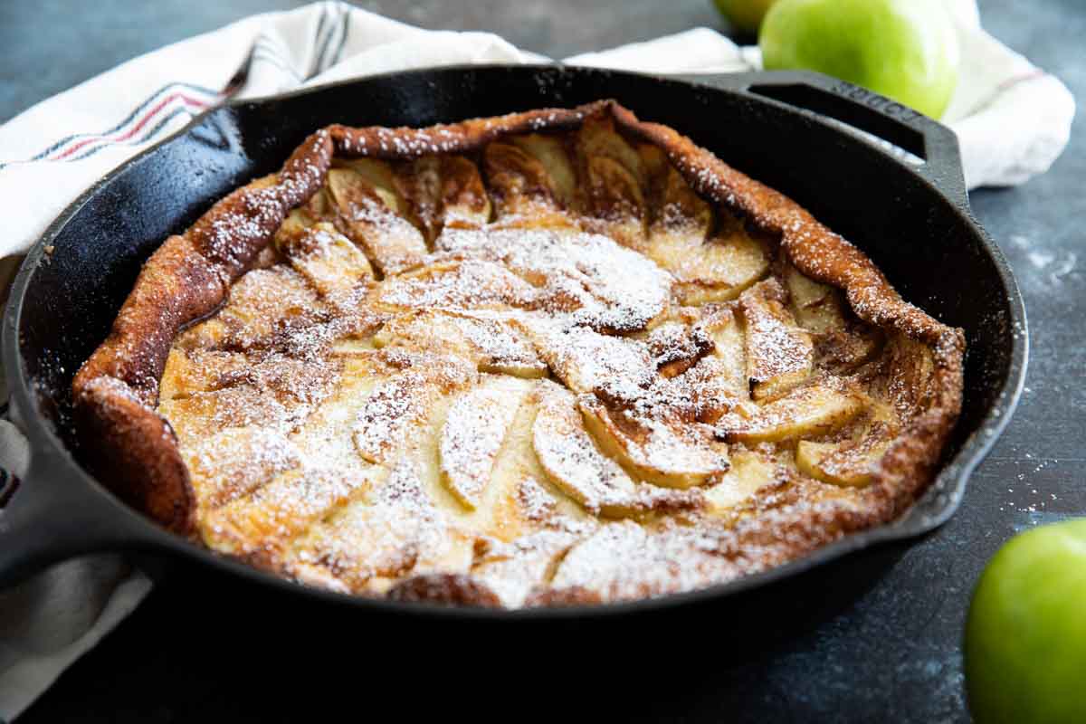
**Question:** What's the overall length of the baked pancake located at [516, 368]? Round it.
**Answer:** 26 cm

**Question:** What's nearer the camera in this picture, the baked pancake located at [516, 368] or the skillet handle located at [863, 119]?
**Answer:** The baked pancake

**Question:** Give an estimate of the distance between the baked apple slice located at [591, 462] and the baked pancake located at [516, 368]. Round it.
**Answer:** 5 cm

